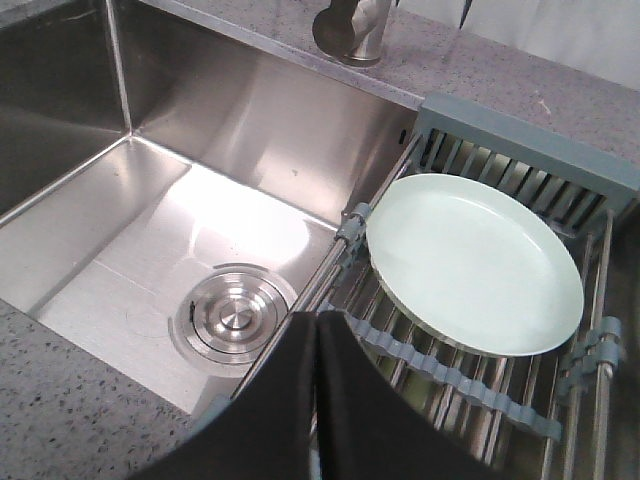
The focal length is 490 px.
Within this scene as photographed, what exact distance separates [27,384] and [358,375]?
19.6cm

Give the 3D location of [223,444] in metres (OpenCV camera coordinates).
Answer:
(-0.013, 0.028, 0.065)

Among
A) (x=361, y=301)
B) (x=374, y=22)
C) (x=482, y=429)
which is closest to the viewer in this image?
(x=482, y=429)

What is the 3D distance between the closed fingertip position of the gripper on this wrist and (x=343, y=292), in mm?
252

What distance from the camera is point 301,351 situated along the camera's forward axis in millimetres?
94

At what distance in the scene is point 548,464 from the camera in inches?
11.82

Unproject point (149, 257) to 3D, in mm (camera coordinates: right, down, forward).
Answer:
(-174, 32, 507)

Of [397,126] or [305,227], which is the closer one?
[397,126]

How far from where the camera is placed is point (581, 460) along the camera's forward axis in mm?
268

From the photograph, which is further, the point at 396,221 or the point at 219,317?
the point at 219,317

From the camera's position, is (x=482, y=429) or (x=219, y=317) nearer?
(x=482, y=429)

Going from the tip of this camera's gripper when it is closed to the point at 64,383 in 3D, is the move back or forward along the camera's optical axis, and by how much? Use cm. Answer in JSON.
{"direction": "forward", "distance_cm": 10.2}

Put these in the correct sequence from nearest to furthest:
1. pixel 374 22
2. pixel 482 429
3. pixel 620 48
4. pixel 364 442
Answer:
1. pixel 364 442
2. pixel 482 429
3. pixel 374 22
4. pixel 620 48

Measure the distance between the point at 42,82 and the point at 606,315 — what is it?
1.768 feet

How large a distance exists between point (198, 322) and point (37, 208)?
22.8 cm

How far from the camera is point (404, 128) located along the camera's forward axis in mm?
472

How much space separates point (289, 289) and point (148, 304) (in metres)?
0.134

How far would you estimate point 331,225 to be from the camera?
56.7 cm

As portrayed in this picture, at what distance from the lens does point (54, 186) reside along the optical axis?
1.799ft

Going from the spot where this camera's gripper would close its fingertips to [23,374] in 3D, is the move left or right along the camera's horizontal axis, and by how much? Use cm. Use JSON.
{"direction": "left", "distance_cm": 13.3}

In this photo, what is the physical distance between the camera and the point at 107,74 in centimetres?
56.7

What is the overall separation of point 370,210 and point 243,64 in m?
0.255

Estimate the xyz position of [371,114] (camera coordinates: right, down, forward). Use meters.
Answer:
(0.049, -0.108, 0.479)

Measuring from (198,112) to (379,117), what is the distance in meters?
0.223

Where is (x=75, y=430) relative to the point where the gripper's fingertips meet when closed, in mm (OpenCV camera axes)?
(-103, 55, 89)

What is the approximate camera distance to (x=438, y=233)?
1.279ft

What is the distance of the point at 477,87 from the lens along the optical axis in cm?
47.1
